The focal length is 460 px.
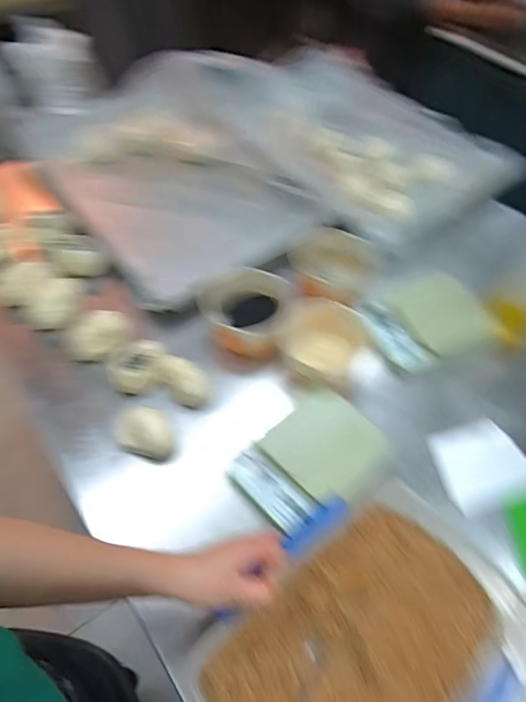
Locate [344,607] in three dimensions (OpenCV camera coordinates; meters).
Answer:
(0.087, 0.275, 0.469)

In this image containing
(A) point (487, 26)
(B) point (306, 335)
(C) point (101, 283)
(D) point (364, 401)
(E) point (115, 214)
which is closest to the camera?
(D) point (364, 401)

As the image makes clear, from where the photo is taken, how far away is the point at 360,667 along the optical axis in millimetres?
445

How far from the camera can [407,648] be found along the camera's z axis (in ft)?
1.46

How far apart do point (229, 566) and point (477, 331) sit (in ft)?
1.74

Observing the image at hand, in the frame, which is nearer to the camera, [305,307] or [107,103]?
[305,307]

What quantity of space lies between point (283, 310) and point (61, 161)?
65.4 centimetres

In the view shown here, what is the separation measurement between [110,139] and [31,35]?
1346 millimetres

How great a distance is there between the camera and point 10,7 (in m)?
1.95

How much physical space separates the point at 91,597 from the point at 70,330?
45.5 cm

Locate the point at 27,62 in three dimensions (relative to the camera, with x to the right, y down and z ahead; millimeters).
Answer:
(-952, -1151, 1994)

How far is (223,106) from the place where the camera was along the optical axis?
3.234 ft

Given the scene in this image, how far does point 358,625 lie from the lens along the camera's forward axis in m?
0.46

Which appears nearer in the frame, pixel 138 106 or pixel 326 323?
pixel 326 323

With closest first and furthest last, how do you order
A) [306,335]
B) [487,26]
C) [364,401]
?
[364,401] → [306,335] → [487,26]

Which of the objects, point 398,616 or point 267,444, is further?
point 267,444

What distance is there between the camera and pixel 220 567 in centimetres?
42.3

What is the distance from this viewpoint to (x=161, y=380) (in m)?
0.69

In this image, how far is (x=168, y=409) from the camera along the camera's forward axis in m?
0.69

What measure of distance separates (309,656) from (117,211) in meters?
0.86

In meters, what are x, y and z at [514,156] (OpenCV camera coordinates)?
(0.554, -0.422, 1.050)

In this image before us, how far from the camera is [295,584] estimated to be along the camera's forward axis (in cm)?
47.9

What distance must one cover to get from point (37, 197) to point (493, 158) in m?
1.01
